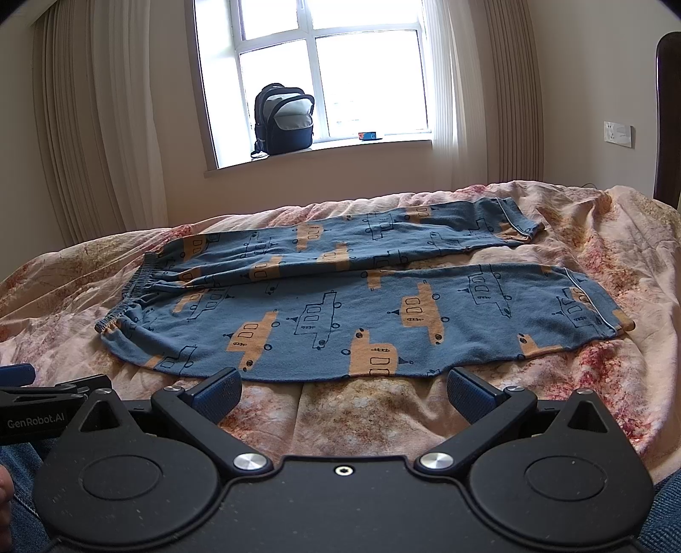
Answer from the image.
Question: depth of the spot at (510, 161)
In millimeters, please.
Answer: I'd estimate 1433 mm.

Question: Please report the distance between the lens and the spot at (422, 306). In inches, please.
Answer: About 13.4 in from the camera.

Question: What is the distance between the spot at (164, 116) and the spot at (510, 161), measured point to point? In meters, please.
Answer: That's roughly 1.971 m.

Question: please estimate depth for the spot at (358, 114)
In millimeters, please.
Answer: The depth is 2126 mm.

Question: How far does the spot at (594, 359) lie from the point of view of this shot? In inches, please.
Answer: Around 8.5 in.

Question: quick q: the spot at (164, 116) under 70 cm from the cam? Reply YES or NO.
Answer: NO

